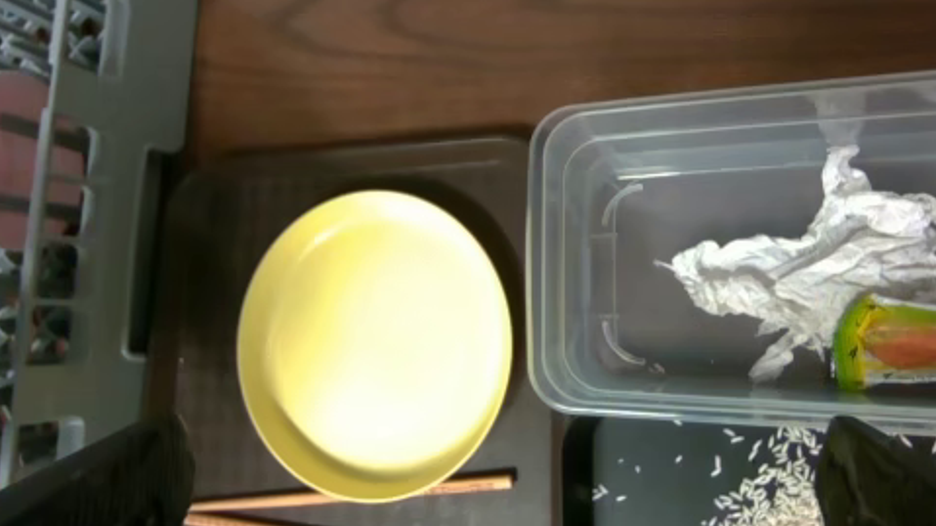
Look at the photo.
To center the gripper on the green-and-orange wrapper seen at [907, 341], go left or right?
right

Should the end effector go left or right so it's aligned with the tissue?
right

Need the left-right offset of the plate seen at [374, 329] wrt the fingertips.
left by 3.1 in

What's the depth to the green-and-orange wrapper?
approx. 11.3 in

